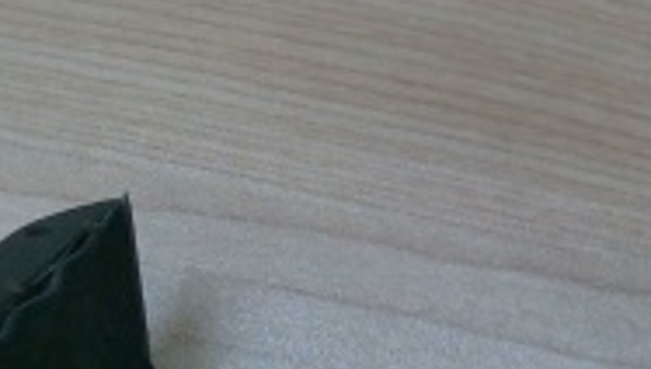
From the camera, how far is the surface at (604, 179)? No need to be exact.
About 10cm from the camera.

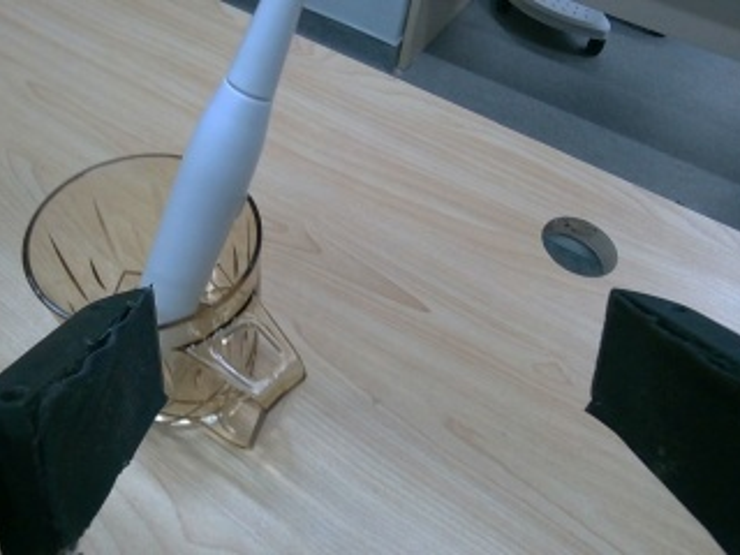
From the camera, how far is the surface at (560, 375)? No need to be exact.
About 28cm from the camera.

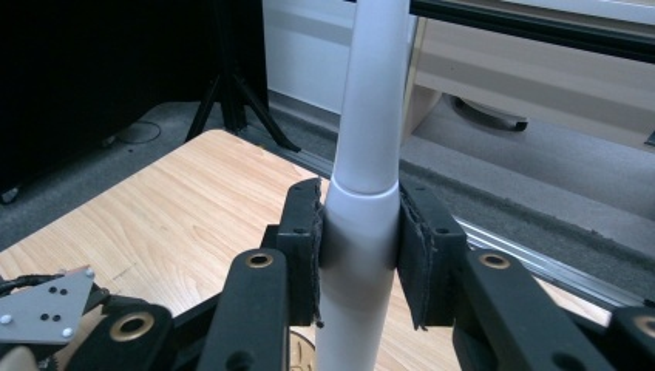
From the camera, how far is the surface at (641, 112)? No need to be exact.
About 100cm from the camera.

